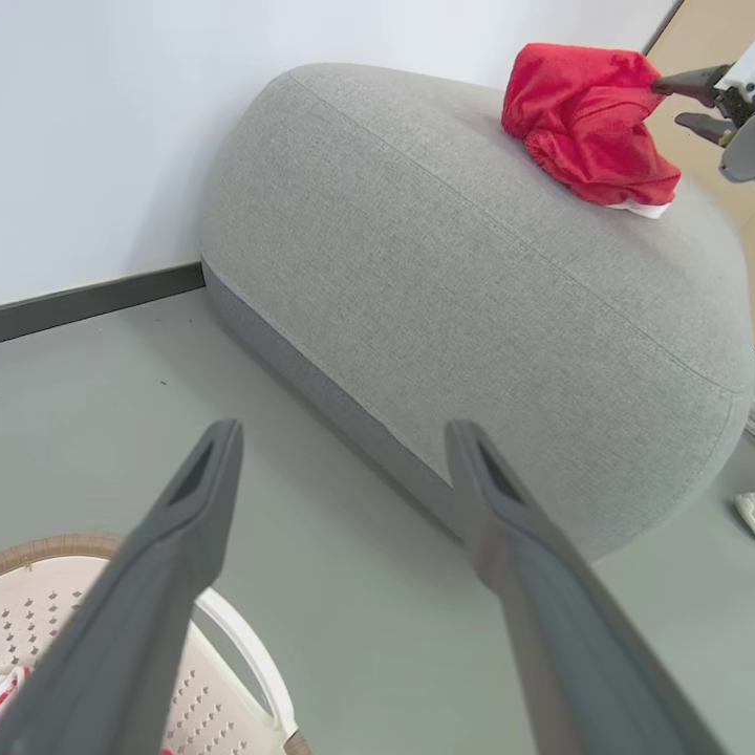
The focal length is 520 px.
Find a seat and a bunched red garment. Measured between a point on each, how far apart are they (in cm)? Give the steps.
Seat: pixel (470, 283), depth ≈ 42.2 cm
Bunched red garment: pixel (585, 116), depth ≈ 42.6 cm
Difference in the image plane ≈ 17.3 cm
Depth difference = 42.6 - 42.2 = 0.4 cm
Total distance = √(difference in the image plane² + depth difference²) = √(17.3² + 0.4²) = 17.3 cm
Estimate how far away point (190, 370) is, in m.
0.617
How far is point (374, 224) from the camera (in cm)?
45.1
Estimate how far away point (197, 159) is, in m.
0.571
